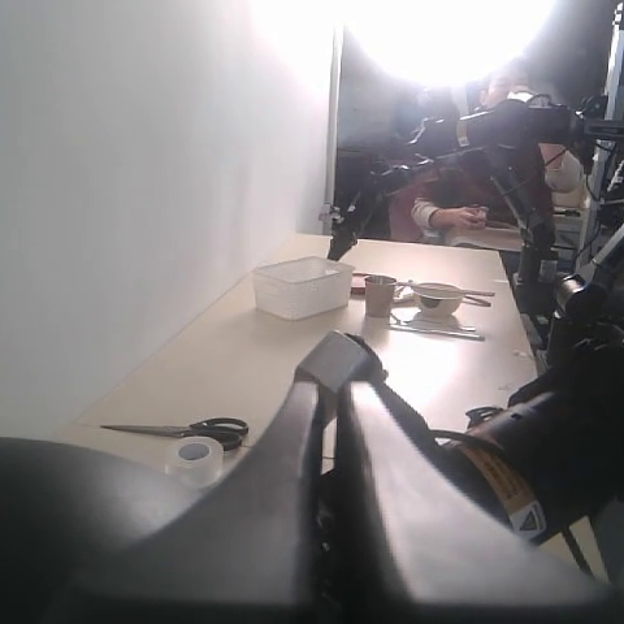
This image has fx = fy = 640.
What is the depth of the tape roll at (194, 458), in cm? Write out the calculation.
Actual size ≈ 6.0 cm
Opposite edges: (165, 462), (221, 462)
Apparent size = 221 - 165 = 56 px
Distance from the camera = focal length · actual size / apparent size = 640 · 6.0 / 56 = 68.6 cm
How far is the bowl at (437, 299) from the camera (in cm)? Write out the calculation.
Actual size ≈ 8.9 cm
Opposite edges: (415, 299), (462, 299)
Apparent size = 462 - 415 = 47 px
Distance from the camera = focal length · actual size / apparent size = 640 · 8.9 / 47 = 121.2 cm
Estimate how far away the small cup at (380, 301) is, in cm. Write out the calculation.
Actual size ≈ 7.7 cm
Opposite edges: (380, 276), (380, 316)
Apparent size = 316 - 276 = 40 px
Distance from the camera = focal length · actual size / apparent size = 640 · 7.7 / 40 = 123.2 cm
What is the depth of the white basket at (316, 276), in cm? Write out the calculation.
Actual size ≈ 19.4 cm
Opposite edges: (255, 298), (351, 277)
Apparent size = √((351 - 255)² + (298 - 277)²) = 98 px
Distance from the camera = focal length · actual size / apparent size = 640 · 19.4 / 98 = 126.7 cm
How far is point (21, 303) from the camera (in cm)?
70.5
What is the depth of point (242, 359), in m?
0.98
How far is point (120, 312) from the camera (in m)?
0.92
